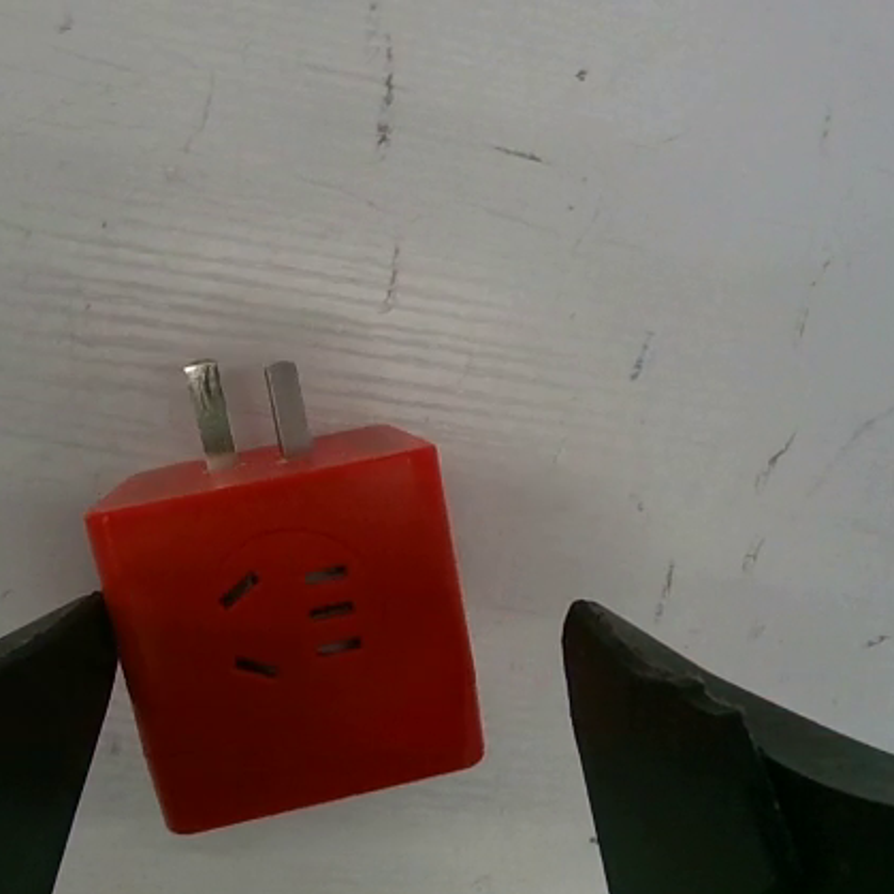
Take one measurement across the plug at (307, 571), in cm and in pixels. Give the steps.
Physical size ≈ 5.8 cm
Edge pixels: (110, 618), (451, 537)
Size in pixels = √((451 − 110)² + (618 − 537)²) = 350 px
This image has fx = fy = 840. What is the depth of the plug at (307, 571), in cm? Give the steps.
Depth = focal length × physical size ÷ size in pixels = 840 × 5.8 ÷ 350 = 13.9 cm
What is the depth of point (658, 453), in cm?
20.6
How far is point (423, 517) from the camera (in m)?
0.139
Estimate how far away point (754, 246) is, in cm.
20.0
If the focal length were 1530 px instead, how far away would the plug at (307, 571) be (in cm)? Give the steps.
Depth = focal length × physical size ÷ size in pixels = 1530 × 5.8 ÷ 350 = 25.4 cm
